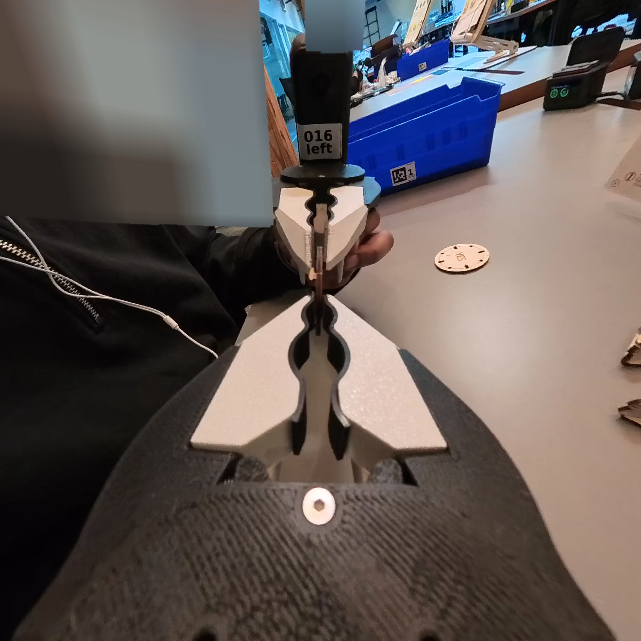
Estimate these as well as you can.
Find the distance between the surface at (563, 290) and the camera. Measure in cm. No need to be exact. Somewhere near 23 centimetres.
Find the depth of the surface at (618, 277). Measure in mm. 216 millimetres, roughly.
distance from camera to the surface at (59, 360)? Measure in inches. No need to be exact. The surface at (59, 360) sits about 7 inches away.
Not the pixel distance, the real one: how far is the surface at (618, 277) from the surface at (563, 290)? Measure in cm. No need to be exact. Around 4 centimetres.
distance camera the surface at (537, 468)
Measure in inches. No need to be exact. About 6 inches.
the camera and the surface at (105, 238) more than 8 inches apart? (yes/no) Yes.
